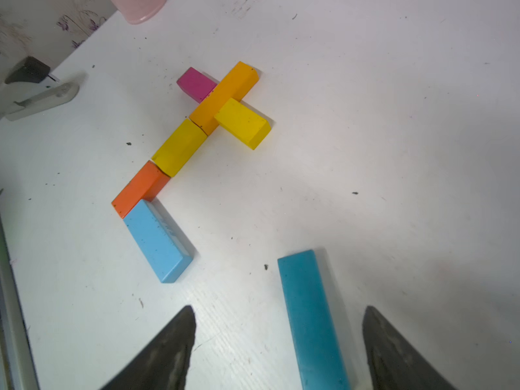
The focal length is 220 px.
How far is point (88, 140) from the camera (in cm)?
31.5
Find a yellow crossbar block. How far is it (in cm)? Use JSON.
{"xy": [236, 118], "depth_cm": 23.7}
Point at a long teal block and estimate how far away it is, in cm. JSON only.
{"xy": [316, 347], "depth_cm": 14.8}
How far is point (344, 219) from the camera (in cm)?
18.3
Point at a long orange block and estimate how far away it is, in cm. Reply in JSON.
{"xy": [149, 180], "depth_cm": 23.8}
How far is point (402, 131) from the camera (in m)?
0.197
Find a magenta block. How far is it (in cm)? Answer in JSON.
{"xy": [195, 84], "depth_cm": 27.7}
